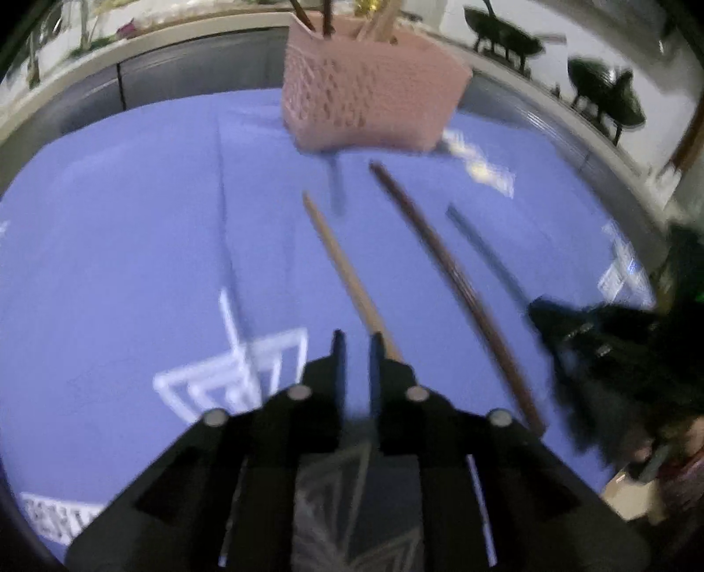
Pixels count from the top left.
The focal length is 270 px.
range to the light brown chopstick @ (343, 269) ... 6.1 inches.
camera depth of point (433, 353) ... 5.6 inches.
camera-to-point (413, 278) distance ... 6.5 inches.
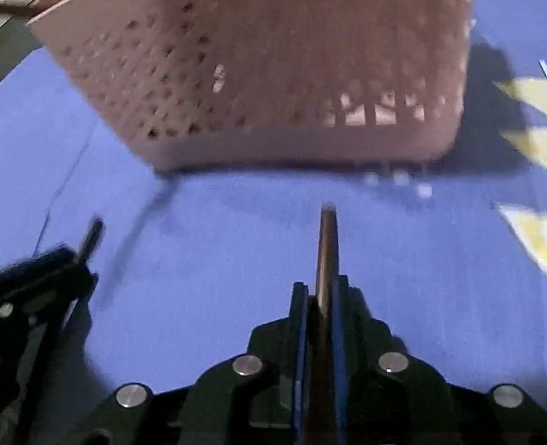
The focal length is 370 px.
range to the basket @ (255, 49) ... 4.2 inches.
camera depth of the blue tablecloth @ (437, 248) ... 4.8 inches.
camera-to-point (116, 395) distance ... 2.7 inches.
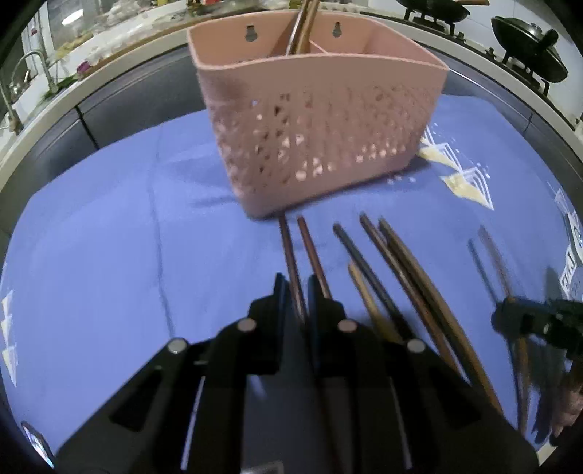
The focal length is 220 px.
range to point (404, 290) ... 4.9 inches.
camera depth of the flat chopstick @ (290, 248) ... 5.5 inches.
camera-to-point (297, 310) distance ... 4.6 inches.
